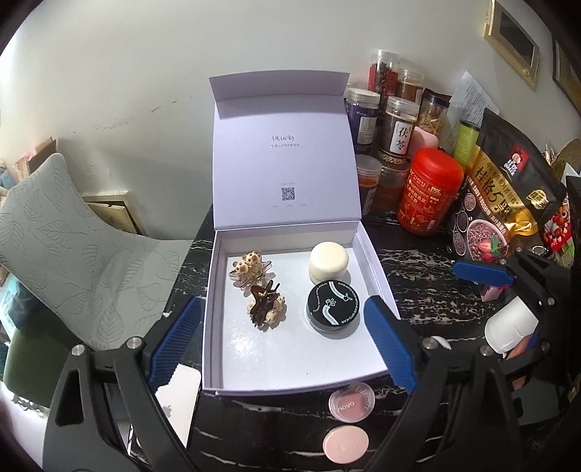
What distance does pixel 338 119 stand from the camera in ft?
1.092

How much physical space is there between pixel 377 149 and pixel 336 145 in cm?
10.3

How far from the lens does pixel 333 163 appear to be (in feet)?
1.085

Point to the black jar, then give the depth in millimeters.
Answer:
(333, 306), 263 millimeters

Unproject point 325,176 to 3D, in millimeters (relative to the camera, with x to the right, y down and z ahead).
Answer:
(65, -86, 330)

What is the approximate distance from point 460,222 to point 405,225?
0.117 m

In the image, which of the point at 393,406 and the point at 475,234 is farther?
the point at 475,234

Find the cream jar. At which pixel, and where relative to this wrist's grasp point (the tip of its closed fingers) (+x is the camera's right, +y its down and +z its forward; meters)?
[329,261], offset (0.061, 0.004, 0.160)

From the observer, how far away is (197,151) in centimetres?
54.5

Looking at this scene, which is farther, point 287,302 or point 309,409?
point 287,302

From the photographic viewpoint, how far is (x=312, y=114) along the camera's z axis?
0.331 metres

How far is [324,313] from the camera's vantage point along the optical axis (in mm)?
257

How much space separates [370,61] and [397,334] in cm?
48.0

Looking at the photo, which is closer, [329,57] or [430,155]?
[430,155]

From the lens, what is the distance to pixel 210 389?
0.171 m

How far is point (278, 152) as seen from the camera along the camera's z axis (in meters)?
0.327

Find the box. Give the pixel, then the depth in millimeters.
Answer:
[287, 378], 229 millimeters

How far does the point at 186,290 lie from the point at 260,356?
15.5cm

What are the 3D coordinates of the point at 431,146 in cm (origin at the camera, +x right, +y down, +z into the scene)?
(29.0, -16.9, 34.3)

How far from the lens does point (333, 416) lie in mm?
190
